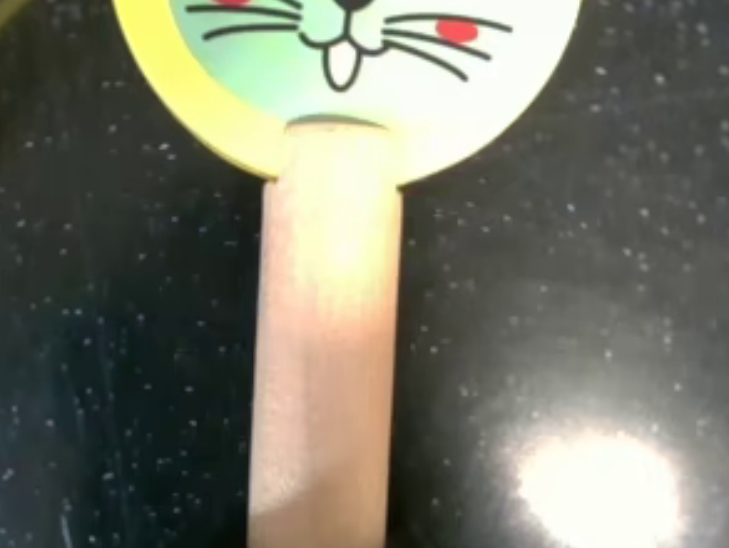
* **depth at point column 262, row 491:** 0.089 meters
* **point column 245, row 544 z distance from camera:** 0.088 meters
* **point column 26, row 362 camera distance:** 0.097 meters
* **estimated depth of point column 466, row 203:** 0.098 meters
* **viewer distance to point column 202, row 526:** 0.100 meters
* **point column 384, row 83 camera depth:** 0.089 meters
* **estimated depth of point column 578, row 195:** 0.098 meters
